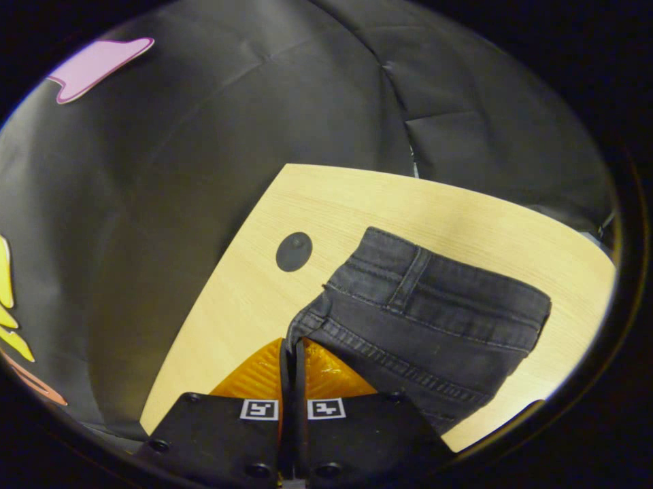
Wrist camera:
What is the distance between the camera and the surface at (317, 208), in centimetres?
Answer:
The camera is 28.1 centimetres from the surface at (317, 208).
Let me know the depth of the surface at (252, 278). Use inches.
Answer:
The surface at (252, 278) sits about 11.3 inches away.
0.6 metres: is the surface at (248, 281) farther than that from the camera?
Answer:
no
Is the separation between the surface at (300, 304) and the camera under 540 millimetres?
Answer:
yes
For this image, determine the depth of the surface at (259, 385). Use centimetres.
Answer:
Roughly 7.7 centimetres.
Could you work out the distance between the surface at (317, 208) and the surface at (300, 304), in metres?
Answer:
It's about 0.135 metres.
